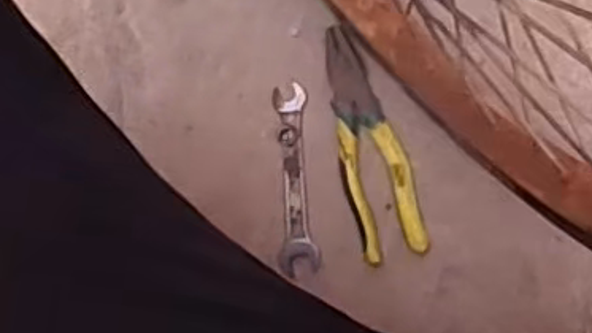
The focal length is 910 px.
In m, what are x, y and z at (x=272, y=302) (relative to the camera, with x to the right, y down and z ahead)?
(-0.012, 0.072, 0.490)

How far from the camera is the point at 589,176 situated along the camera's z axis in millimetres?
568

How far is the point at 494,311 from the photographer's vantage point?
0.755 meters

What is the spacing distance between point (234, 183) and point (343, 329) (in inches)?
12.71

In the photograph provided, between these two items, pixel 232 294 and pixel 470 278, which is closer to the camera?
pixel 232 294

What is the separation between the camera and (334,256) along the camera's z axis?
2.526 feet

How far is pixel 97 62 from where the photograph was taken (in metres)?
0.829

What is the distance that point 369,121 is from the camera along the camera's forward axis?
0.750 m

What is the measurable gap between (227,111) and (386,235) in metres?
0.172

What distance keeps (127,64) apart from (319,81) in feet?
0.572

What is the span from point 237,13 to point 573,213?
1.150 feet

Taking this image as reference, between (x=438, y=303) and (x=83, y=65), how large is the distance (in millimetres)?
376

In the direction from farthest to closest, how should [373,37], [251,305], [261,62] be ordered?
[261,62] > [373,37] > [251,305]

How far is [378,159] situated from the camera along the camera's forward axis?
0.758 metres

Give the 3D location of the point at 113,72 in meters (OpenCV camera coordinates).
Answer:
(-0.158, -0.083, 0.822)

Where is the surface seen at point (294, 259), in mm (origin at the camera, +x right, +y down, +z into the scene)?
(-1, 79, 779)

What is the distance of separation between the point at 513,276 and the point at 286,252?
7.59 inches

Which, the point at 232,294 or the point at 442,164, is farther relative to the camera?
the point at 442,164

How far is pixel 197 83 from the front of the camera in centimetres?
80.0

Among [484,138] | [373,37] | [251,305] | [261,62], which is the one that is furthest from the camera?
[261,62]

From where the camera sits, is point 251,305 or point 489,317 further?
point 489,317

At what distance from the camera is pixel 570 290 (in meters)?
0.736

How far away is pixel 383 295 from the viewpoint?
765 millimetres
